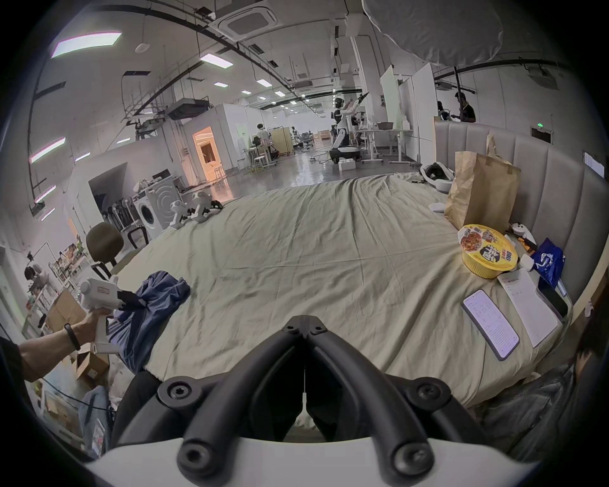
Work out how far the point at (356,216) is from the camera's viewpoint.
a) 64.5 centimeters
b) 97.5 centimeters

a) 64.5 centimeters

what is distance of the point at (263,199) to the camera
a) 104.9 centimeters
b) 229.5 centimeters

a) 104.9 centimeters

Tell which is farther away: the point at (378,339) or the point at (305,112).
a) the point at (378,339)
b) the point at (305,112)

b) the point at (305,112)

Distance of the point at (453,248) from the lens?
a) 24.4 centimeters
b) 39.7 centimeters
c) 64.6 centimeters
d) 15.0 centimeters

b) 39.7 centimeters

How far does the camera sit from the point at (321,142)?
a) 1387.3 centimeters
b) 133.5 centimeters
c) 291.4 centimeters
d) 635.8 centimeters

d) 635.8 centimeters

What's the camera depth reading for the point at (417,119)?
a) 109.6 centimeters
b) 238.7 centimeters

b) 238.7 centimeters

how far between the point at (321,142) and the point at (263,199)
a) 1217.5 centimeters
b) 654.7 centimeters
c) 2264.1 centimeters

b) 654.7 centimeters

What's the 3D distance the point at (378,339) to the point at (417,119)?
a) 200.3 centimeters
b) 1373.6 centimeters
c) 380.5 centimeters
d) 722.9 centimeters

c) 380.5 centimeters

